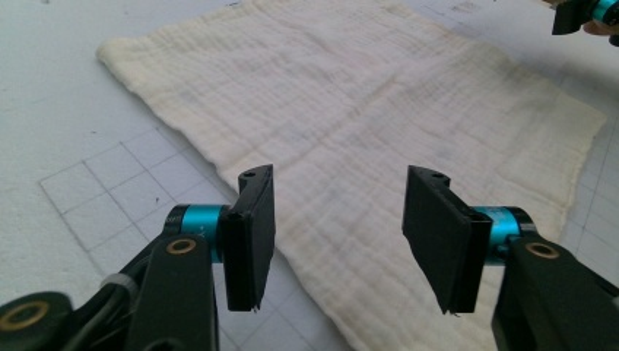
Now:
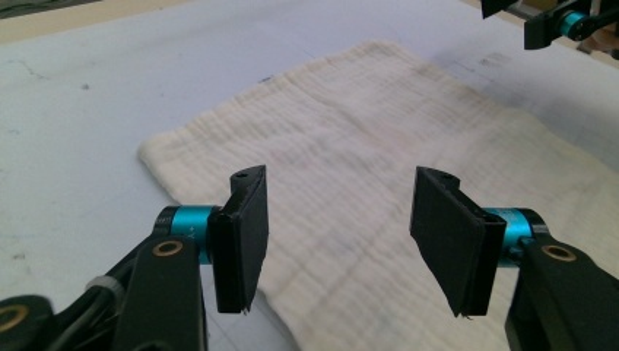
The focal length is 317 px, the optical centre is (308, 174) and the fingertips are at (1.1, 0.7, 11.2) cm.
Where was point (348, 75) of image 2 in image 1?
[317, 8]
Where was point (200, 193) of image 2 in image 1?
[158, 86]
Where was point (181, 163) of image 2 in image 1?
[141, 64]
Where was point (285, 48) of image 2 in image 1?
out of view
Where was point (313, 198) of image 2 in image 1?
[272, 98]
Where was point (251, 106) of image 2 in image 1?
[217, 24]
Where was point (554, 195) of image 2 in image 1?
[509, 109]
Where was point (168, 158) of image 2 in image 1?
[128, 58]
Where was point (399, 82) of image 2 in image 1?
[367, 16]
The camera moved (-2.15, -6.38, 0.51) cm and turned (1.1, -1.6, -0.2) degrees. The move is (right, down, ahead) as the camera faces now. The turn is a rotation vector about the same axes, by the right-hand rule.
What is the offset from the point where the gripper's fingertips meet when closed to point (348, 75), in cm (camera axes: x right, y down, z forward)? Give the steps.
Match in image 1: (317, 8)
Lens distortion: small
Corrected for the turn = (317, 8) rotated by (-1.1, 1.6, 0.2) degrees = (326, 16)
Shift in y = 16 − 75 = -59 px
Pixels from centre = 16 − 174 = -158 px
Depth = (focal length × move down − pixels from centre × move ahead) ÷ shift = (317 × (-6.38) − (-158) × 0.51) ÷ (-59) = (-2022.46 − (-80.58)) ÷ (-59) = -1941.88 ÷ (-59) = 32.9 cm
Right of the camera = (x − centre x) × depth ÷ focal length = (348 − 308) × 32.9 ÷ 317 = 4.2 cm
Down from the camera = (y − centre y) × depth ÷ focal length = (75 − 174) × 32.9 ÷ 317 = -10.3 cm
From the fingertips = (right, down, depth) − fingertips = (4.2, -10.3, 32.9) − (1.1, 0.7, 11.2) = (3.1, -11.0, 21.7) cm
Between the fingers? no
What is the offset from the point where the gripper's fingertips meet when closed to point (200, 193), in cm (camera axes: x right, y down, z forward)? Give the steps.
Match in image 1: (158, 86)
Lens distortion: small
Corrected for the turn = (158, 86) rotated by (-1.1, 1.6, 0.2) degrees = (170, 93)
Shift in y = 93 − 193 = -100 px
Pixels from centre = 93 − 174 = -81 px
Depth = (focal length × move down − pixels from centre × move ahead) ÷ shift = (317 × (-6.38) − (-81) × 0.51) ÷ (-100) = (-2022.46 − (-41.31)) ÷ (-100) = -1981.15 ÷ (-100) = 19.8 cm
Right of the camera = (x − centre x) × depth ÷ focal length = (200 − 308) × 19.8 ÷ 317 = -6.7 cm
Down from the camera = (y − centre y) × depth ÷ focal length = (193 − 174) × 19.8 ÷ 317 = 1.2 cm
From the fingertips = (right, down, depth) − fingertips = (-6.7, 1.2, 19.8) − (1.1, 0.7, 11.2) = (-7.8, 0.5, 8.6) cm
Between the fingers? no
